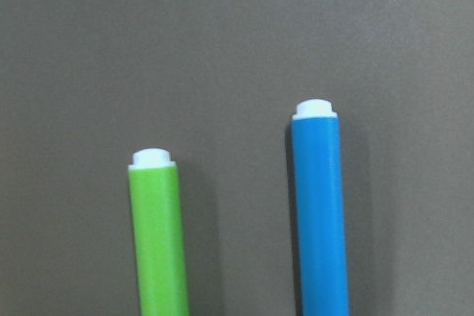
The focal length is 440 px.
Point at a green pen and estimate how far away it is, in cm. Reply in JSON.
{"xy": [152, 172], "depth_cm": 14.7}
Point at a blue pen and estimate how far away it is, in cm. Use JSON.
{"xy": [314, 121], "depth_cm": 14.4}
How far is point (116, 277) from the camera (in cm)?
15.9
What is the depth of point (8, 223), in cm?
15.6
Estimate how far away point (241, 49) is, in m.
0.16
